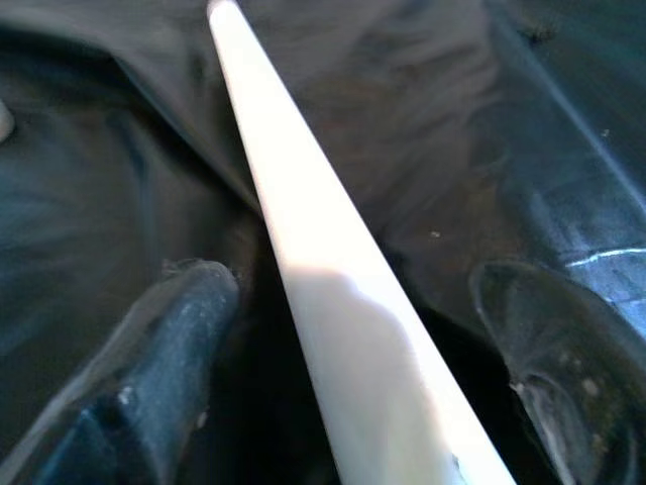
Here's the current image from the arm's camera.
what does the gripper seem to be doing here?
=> it looks like it's lining up to grab a long white tapered piece, or has just let go of it.
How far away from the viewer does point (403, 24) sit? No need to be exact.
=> 0.22 metres
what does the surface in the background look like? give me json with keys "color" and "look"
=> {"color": "black", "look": "shiny, wrinkled sheet-like material"}
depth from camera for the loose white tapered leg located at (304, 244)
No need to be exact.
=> 0.12 metres
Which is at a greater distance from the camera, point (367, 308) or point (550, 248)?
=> point (550, 248)
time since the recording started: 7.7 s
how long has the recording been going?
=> 7.7 seconds
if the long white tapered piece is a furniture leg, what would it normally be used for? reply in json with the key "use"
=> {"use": "holding up a piece of furniture, like a table"}
